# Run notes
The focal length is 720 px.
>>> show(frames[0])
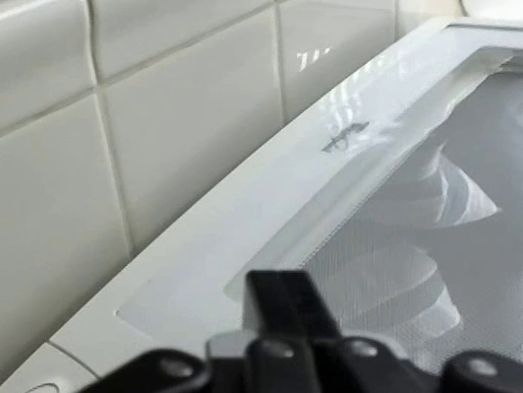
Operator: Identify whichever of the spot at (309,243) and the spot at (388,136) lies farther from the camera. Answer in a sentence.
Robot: Comparing the spot at (388,136) and the spot at (309,243), the more distant object is the spot at (388,136).
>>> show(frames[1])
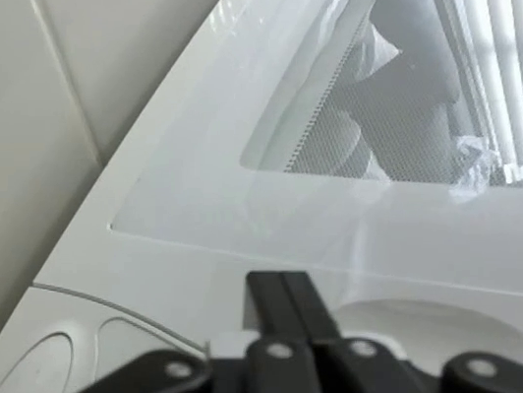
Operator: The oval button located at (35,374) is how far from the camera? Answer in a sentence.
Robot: In camera coordinates, the oval button located at (35,374) has a depth of 23.2 centimetres.
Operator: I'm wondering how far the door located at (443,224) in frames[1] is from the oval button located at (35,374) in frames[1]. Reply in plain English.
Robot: Straight-line distance, the oval button located at (35,374) in frames[1] to the door located at (443,224) in frames[1]: 14.3 centimetres.
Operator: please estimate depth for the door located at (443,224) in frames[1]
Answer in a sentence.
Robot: From the look of it, the door located at (443,224) in frames[1] is 24.7 centimetres from the camera.
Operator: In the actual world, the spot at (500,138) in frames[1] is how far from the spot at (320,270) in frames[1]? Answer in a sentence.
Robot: The straight-line distance between the spot at (500,138) in frames[1] and the spot at (320,270) in frames[1] is 10.9 centimetres.
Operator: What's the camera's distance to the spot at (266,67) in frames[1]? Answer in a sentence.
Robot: From where the picture was taken, the spot at (266,67) in frames[1] is about 32.6 centimetres away.
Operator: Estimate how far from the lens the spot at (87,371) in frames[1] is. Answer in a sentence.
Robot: The spot at (87,371) in frames[1] sits 22.9 centimetres from the camera.
